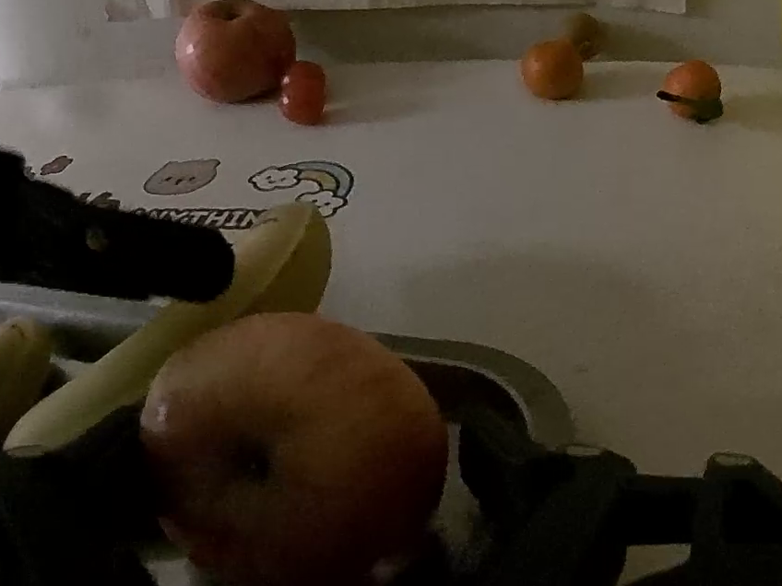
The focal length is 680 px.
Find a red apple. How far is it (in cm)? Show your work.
Position in the image: (237, 45)
Edge pixels: (177, 63), (293, 35)
Apparent span = sqrt((293 - 177)^2 + (63 - 35)^2) = 119 px
Actual span: about 7.0 cm
Distance from the camera = focal length * actual span / apparent span = 680 * 7.0 / 119 = 40.0 cm
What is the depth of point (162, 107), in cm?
41.9
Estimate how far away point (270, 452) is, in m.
0.105
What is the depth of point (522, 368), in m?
0.179
